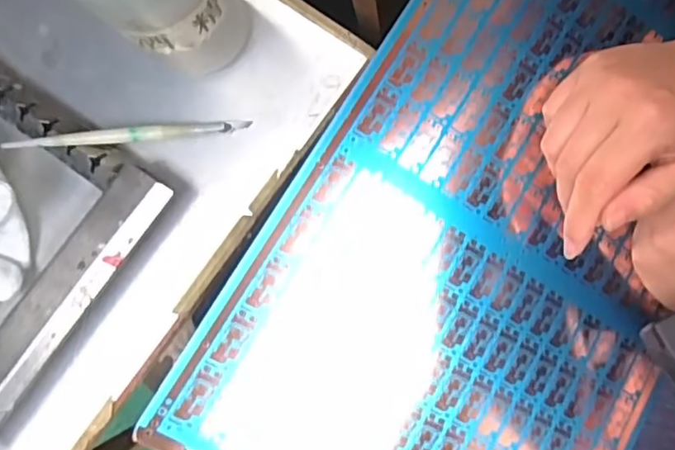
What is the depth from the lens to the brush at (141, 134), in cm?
41.4
